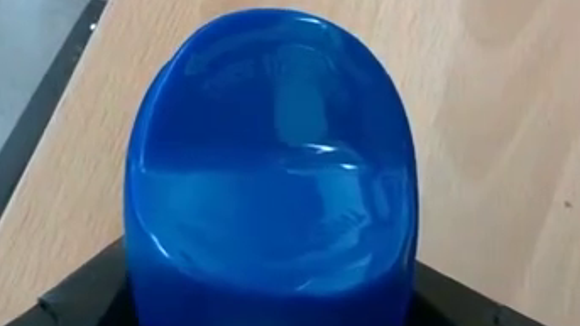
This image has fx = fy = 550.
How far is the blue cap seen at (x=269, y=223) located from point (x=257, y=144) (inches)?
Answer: 0.5 inches
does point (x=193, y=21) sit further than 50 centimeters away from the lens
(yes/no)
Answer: No
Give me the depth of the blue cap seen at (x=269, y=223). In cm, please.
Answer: 7.0 centimeters
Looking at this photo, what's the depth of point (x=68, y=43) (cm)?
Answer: 123.7 centimeters
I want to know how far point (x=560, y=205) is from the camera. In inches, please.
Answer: 7.0 inches
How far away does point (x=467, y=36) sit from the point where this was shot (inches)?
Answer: 7.7 inches
